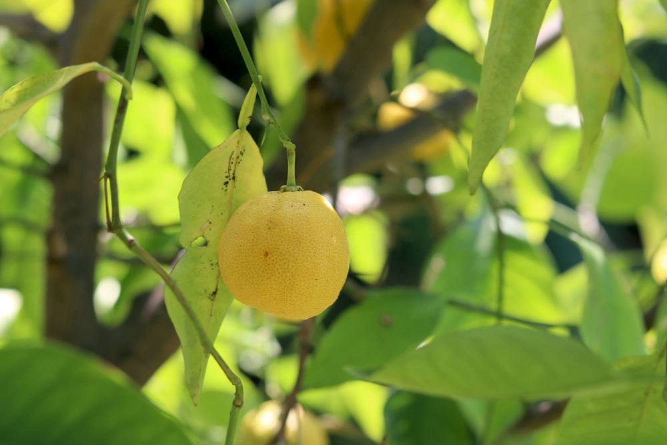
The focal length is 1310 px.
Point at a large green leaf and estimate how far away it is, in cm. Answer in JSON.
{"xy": [203, 235], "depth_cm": 55.8}
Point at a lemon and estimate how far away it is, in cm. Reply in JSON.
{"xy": [285, 253], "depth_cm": 53.3}
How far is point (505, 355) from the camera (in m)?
0.451
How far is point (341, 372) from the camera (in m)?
0.721
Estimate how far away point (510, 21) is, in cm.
50.2
